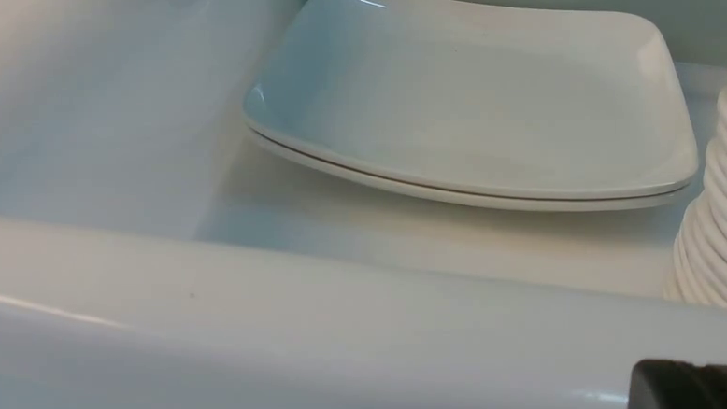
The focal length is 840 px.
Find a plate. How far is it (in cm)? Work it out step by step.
Pixel: (444, 94)
Edges: (263, 71), (689, 120)
Size in the image = √((689 - 263)² + (120 - 71)²) = 429 px
Physical size ≈ 24.6 cm
Distance from the camera = focal length · physical size / size in the image = 840 · 24.6 / 429 = 48.2 cm
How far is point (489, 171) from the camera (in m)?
0.448
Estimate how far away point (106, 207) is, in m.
0.318
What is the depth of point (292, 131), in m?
0.465
